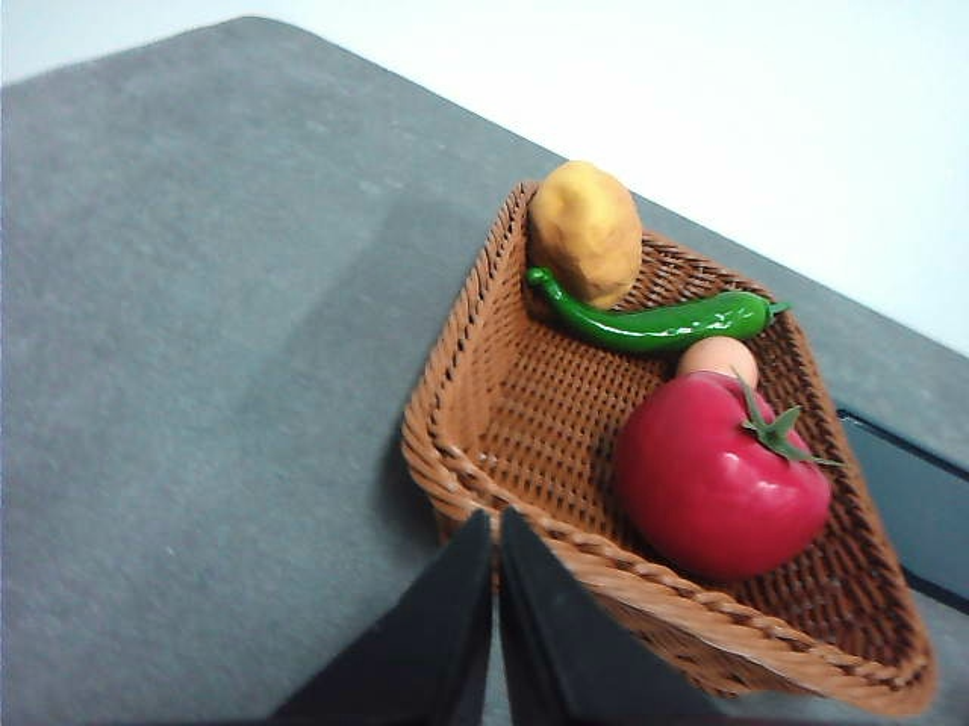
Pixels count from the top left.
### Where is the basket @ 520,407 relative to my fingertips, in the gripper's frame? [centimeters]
Right by 1.0 centimeters, then down by 6.4 centimeters, then forward by 19.6 centimeters.

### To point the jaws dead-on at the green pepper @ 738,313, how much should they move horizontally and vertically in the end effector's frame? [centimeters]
Right by 14.3 centimeters, then down by 4.5 centimeters.

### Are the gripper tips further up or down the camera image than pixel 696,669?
Up.

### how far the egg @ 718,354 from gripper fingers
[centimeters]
28.6 centimeters.

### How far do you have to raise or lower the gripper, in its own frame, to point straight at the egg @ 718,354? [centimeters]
Down by 5.7 centimeters.

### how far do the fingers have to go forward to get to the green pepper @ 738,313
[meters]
0.290 meters.

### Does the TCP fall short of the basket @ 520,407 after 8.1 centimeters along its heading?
Yep.

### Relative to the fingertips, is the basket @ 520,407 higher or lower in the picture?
Higher.

